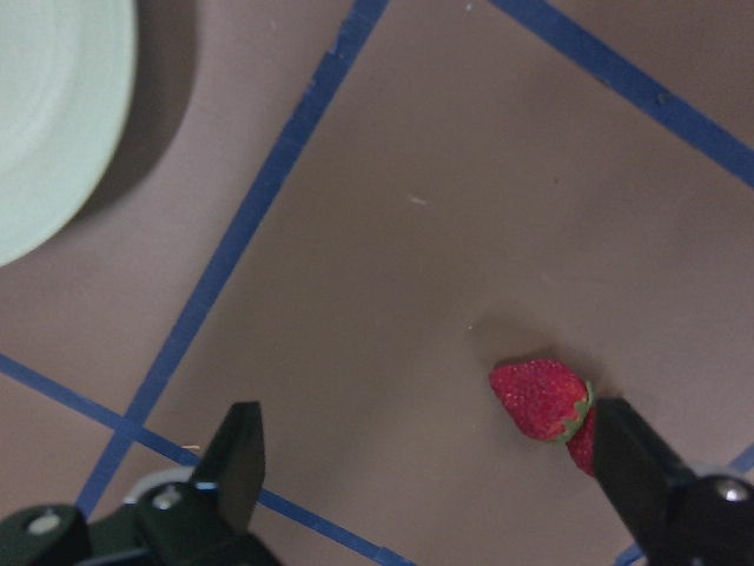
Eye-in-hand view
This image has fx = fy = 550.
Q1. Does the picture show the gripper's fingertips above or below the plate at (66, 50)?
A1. In the picture, the gripper's fingertips are below the plate at (66, 50).

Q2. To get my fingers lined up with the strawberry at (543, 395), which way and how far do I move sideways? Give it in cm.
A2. My estimate is 4.7 centimetres right.

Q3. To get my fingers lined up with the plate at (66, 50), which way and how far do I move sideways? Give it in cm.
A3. My estimate is 12.0 centimetres left.

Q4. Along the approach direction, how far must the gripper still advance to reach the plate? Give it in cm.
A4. 4.6 centimetres forward.

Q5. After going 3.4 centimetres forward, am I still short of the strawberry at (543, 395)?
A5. yes

